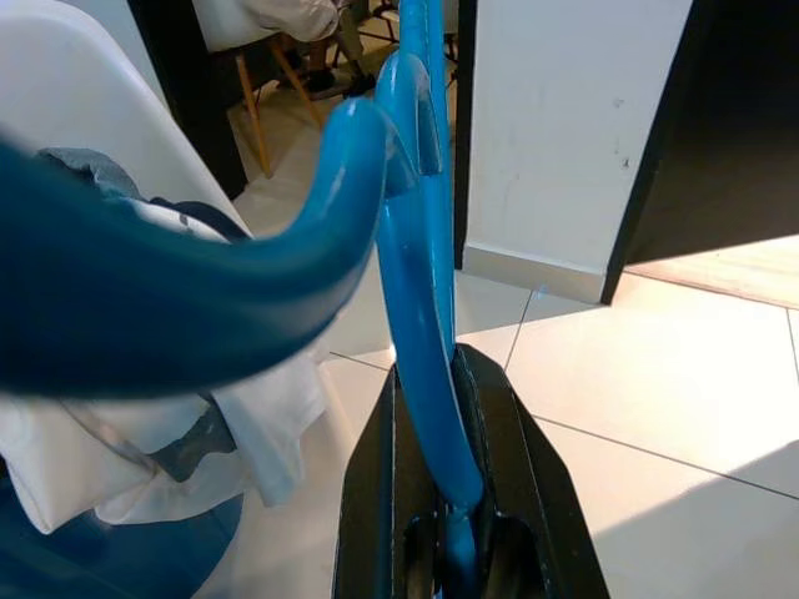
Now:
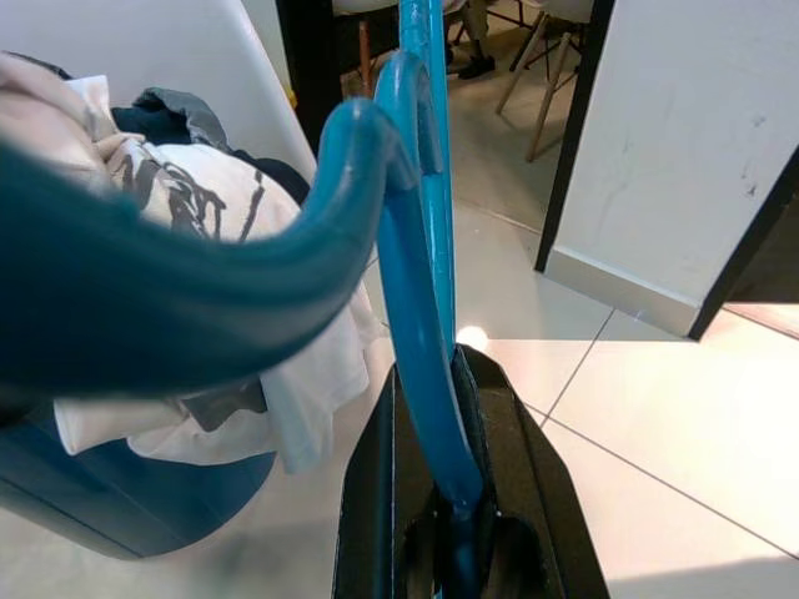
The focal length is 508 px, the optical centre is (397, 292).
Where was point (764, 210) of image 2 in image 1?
[639, 178]
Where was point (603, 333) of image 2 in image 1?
[527, 315]
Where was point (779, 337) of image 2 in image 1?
[674, 287]
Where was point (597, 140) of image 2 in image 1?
[486, 138]
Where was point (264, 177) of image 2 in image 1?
[189, 220]
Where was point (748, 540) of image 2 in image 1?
[686, 472]
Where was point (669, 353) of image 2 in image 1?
[587, 321]
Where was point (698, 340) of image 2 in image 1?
[609, 304]
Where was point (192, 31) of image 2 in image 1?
[74, 86]
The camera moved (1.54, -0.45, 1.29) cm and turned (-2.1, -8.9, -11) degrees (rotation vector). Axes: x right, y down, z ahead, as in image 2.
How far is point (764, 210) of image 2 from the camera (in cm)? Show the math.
In image 1: (639, 178)
Lens distortion: small
Corrected for the turn = (639, 178) rotated by (2.1, 8.9, 11) degrees = (768, 208)
Parallax in x = 768 - 764 = 4 px, too small to triangulate
Depth ≈ 82.5 cm
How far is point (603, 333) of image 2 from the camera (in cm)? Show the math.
In image 1: (527, 315)
Lens distortion: small
Corrected for the turn = (527, 315) rotated by (2.1, 8.9, 11) degrees = (609, 331)
Parallax in x = 609 - 603 = 6 px, too small to triangulate
Depth ≈ 103.6 cm
